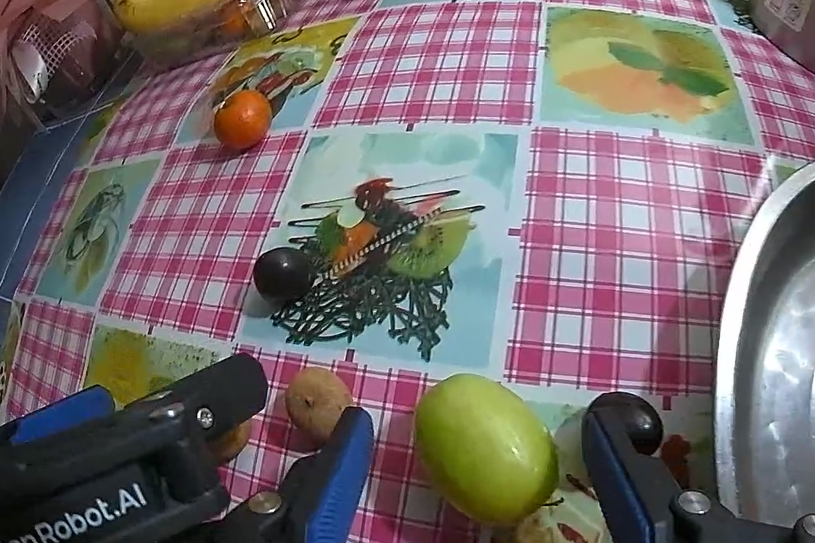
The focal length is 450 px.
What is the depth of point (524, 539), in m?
0.139
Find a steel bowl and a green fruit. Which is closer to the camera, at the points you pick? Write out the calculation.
Steel bowl: at (800, 290), depth ≈ 15.4 cm
Green fruit: at (485, 450), depth ≈ 11.9 cm
Compare the depths: 11.9 < 15.4
Closer to the camera: green fruit
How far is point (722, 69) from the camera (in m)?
0.208
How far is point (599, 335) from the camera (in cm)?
16.3
